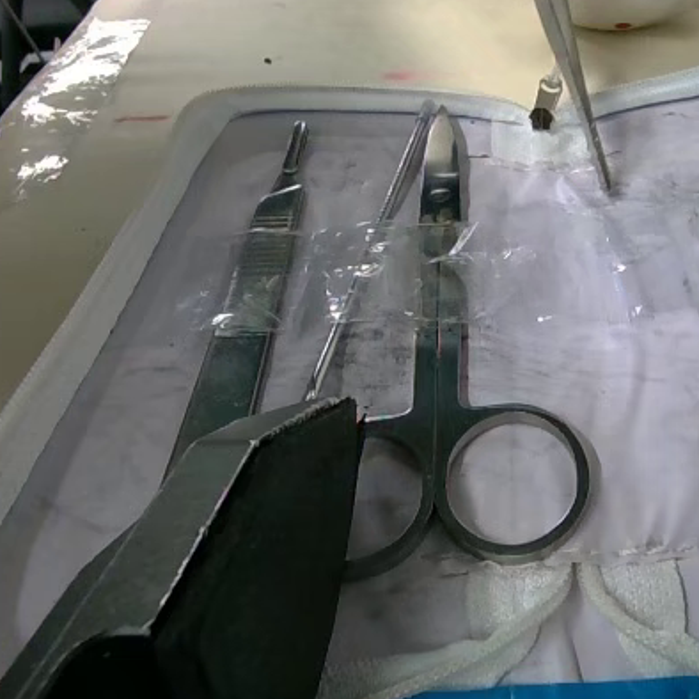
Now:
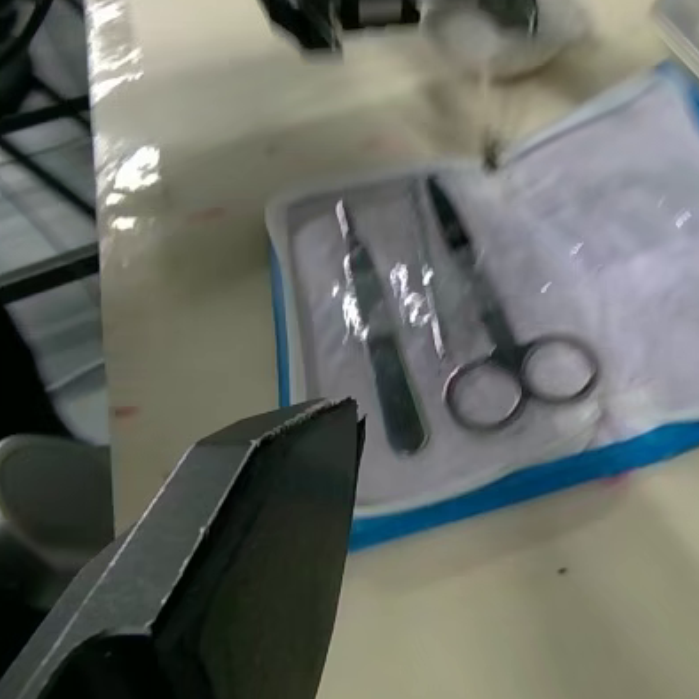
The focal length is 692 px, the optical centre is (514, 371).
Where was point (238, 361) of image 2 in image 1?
[30, 319]
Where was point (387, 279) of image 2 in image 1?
[309, 245]
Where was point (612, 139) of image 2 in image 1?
out of view
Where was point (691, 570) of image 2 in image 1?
out of view
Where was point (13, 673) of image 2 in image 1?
on the gripper
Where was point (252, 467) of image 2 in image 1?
on the gripper
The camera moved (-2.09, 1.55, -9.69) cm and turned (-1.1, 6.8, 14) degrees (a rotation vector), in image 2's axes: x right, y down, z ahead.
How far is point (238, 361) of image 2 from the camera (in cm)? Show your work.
Match in image 1: (30, 319)
Lens distortion: too large to triangulate
Depth: about 21.5 cm
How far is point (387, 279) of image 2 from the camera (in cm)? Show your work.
Match in image 1: (309, 245)
Lens distortion: small
With the camera's turn undone = (309, 245) rotated by (1.1, -6.8, -14) degrees = (188, 292)
Shift in x = 188 - 387 = -199 px
Pixels from centre = 188 - 514 = -326 px
Depth = (focal length * move right - pixels from centre * move ahead) / shift = (692 * (-2.09) - (-326) * (-9.69)) / (-199) = (-1446.28 - 3158.94) / (-199) = -4605.22 / (-199) = 23.1 cm
